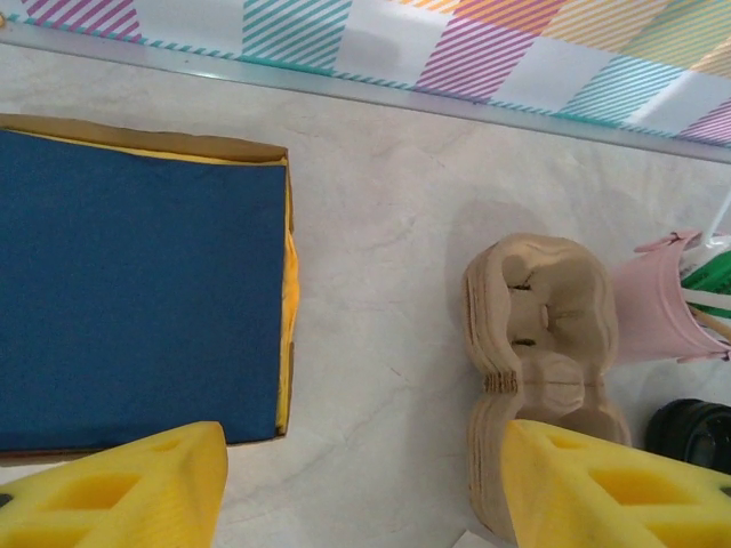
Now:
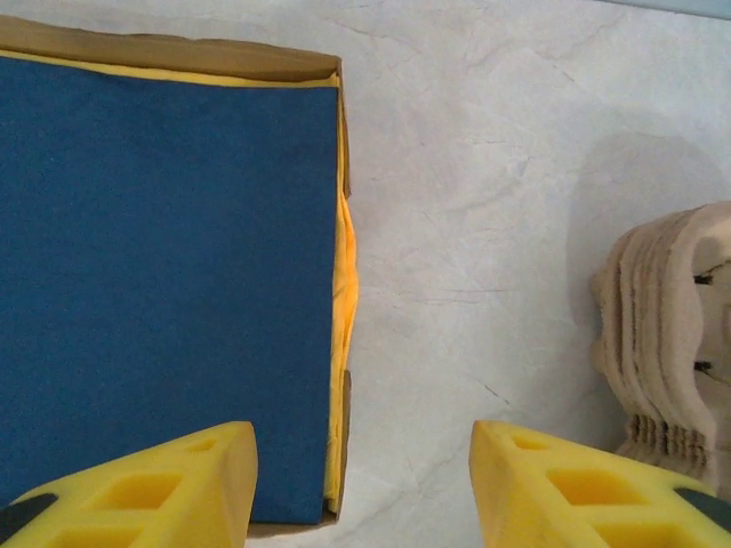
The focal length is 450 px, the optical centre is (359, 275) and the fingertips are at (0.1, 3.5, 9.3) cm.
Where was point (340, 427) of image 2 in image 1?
[287, 379]
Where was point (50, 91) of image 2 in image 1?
[97, 165]
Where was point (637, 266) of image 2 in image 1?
[474, 273]
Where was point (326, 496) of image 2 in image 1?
[277, 424]
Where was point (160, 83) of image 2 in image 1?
[169, 161]
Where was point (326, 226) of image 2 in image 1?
[277, 253]
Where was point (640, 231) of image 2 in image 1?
[479, 255]
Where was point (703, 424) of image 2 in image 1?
[513, 363]
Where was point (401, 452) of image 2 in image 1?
[332, 416]
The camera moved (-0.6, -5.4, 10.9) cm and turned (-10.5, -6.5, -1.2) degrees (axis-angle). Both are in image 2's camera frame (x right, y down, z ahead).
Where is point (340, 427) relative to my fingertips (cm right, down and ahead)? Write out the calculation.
Same point in image 1: (287, 379)
Lens distortion: small
Corrected for the turn = (287, 379) rotated by (10.5, 6.5, 1.2) degrees = (339, 293)
Shift in y = 293 − 427 = -134 px
Pixels from centre = 293 − 275 = 18 px
Depth = (focal length × move down − pixels from centre × move ahead) ÷ shift = (450 × (-5.4) − 18 × 10.9) ÷ (-134) = (-2430 − 196.2) ÷ (-134) = -2626.2 ÷ (-134) = 19.6 cm
Right of the camera = (x − centre x) × depth ÷ focal length = (340 − 359) × 19.6 ÷ 450 = -0.8 cm
Down from the camera = (y − centre y) × depth ÷ focal length = (427 − 275) × 19.6 ÷ 450 = 6.6 cm
From the fingertips = (right, down, depth) − fingertips = (-0.8, 6.6, 19.6) − (0.1, 3.5, 9.3) = (-0.9, 3.1, 10.3) cm
If I closed now, would that point be between the fingertips? no
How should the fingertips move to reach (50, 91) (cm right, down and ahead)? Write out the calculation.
Same point in image 1: (97, 165)
Lens distortion: small
Corrected for the turn = (97, 165) rotated by (10.5, 6.5, 1.2) degrees = (151, 77)
Shift in x = 151 − 50 = 101 px
Pixels from centre = 151 − 359 = -208 px
Depth = (focal length × move right − pixels from centre × move ahead) ÷ shift = (450 × (-0.6) − (-208) × 10.9) ÷ 101 = (-270 − (-2267.2)) ÷ 101 = 1997.2 ÷ 101 = 19.8 cm
Right of the camera ≈ -13.8 cm
Down from the camera ≈ -8.2 cm
From the fingertips = (right, down, depth) − fingertips = (-13.8, -8.2, 19.8) − (0.1, 3.5, 9.3) = (-13.9, -11.7, 10.5) cm
If I closed now, would that point be between the fingertips? no
